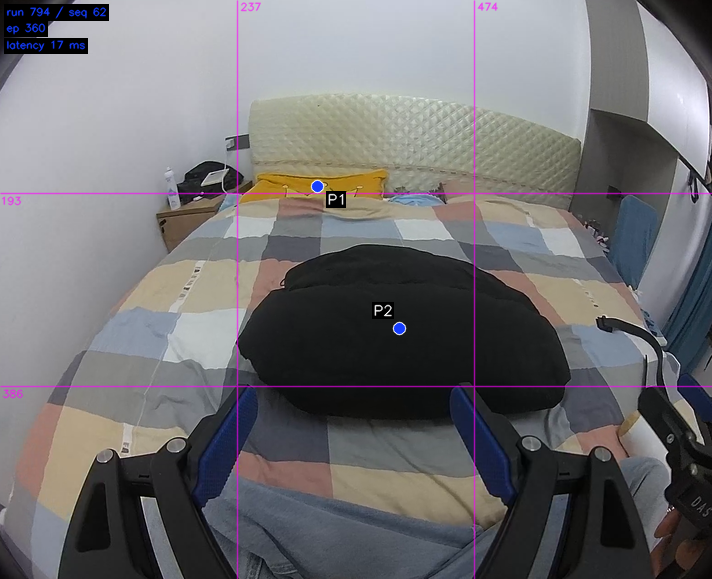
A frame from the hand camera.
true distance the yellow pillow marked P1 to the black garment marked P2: 976 mm
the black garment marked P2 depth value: 344 mm
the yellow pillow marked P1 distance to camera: 1157 mm
